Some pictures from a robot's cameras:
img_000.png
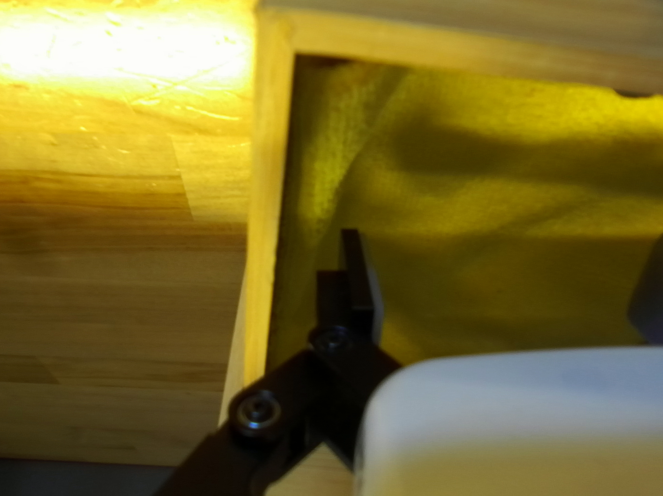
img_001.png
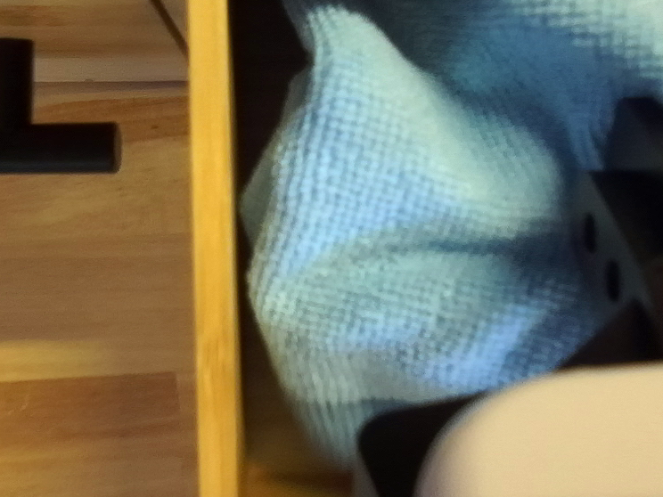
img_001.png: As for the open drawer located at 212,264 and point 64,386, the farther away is point 64,386.
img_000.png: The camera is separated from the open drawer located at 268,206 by 8.8 centimetres.
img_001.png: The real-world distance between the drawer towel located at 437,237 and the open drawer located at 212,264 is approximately 3.9 centimetres.
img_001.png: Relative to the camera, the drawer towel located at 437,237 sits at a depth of 16.3 centimetres.
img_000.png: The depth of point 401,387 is 7.5 centimetres.
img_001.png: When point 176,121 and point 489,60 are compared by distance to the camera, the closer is point 489,60.
